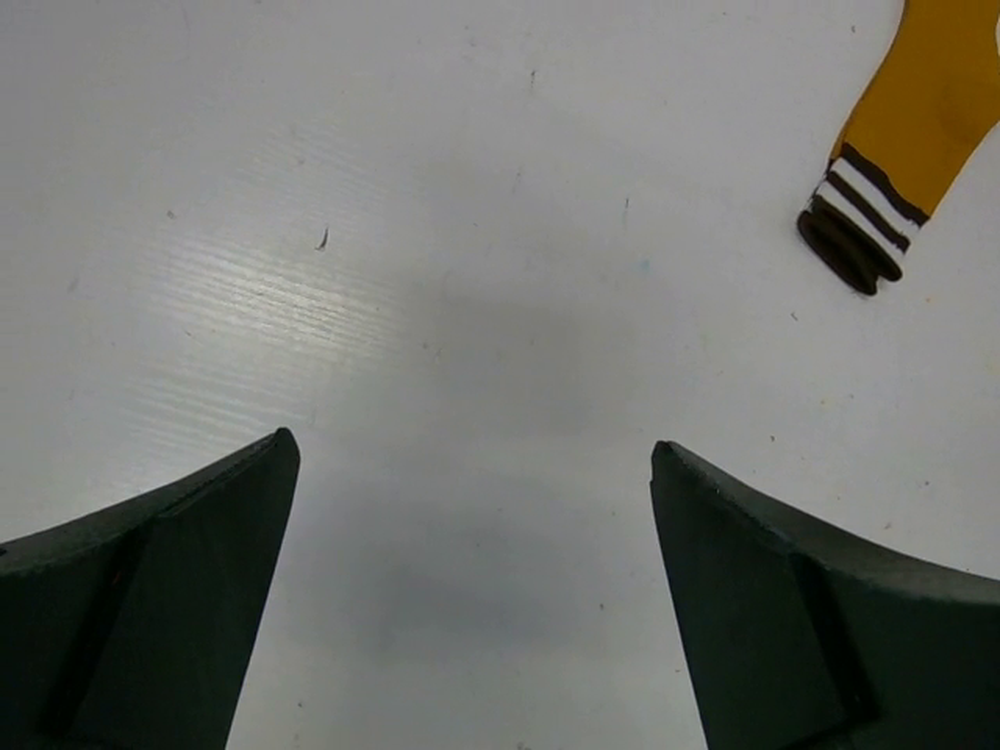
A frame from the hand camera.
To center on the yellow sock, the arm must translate right.
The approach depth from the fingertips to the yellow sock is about 306 millimeters.
